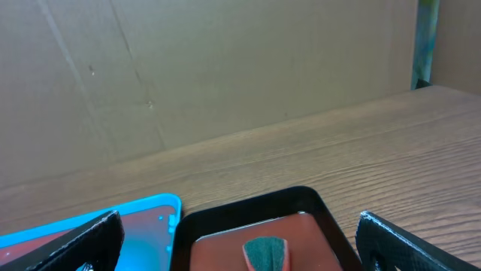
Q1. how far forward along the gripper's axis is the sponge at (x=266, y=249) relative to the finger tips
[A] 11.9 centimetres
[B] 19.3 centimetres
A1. A

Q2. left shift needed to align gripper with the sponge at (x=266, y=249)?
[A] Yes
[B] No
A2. B

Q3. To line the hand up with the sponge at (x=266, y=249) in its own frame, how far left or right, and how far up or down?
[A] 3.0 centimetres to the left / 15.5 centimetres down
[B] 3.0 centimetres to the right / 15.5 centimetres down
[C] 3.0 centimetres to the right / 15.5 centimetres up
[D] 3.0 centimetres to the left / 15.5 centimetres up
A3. B

